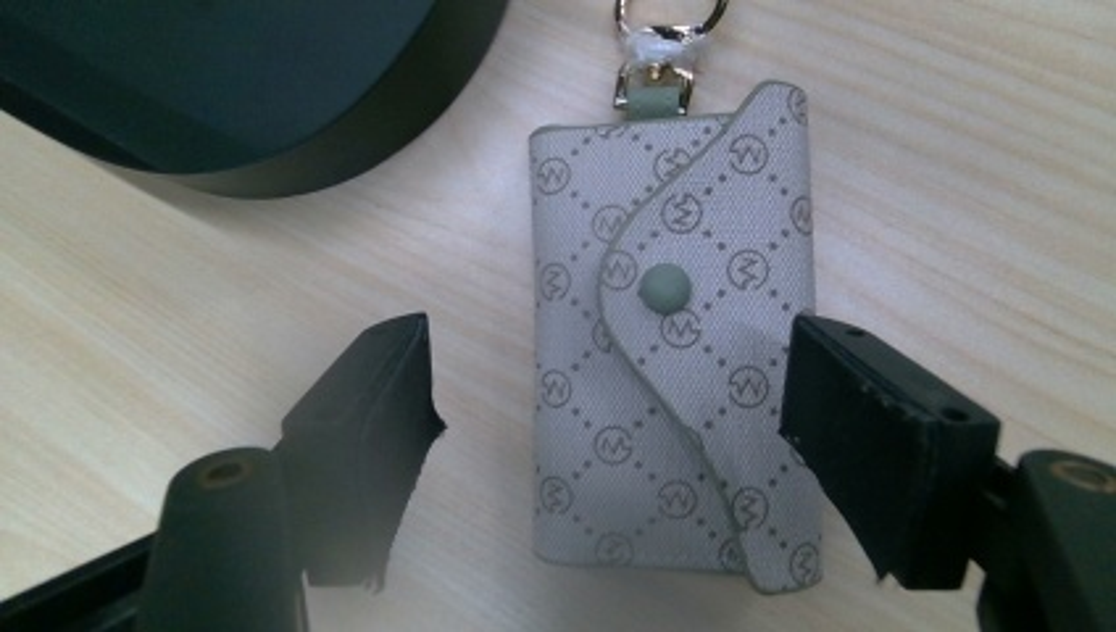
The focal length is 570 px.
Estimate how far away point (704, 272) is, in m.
0.120
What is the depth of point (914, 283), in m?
0.138
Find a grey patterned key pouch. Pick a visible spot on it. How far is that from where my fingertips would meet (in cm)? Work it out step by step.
Where the fingertips would meet: pixel (602, 348), depth: about 11.2 cm
Grey patterned key pouch: pixel (675, 488), depth: about 12.5 cm
Forward = object depth - fingertip depth = 12.5 - 11.2 = 1.3 cm
Right of the fingertips: about 1.7 cm
Down from the fingertips: about 3.1 cm
Total distance = sqrt(forward^2 + right^2 + down^2) = sqrt(1.3^2 + 1.7^2 + 3.1^2) = 3.8 cm
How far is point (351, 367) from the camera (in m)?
0.081
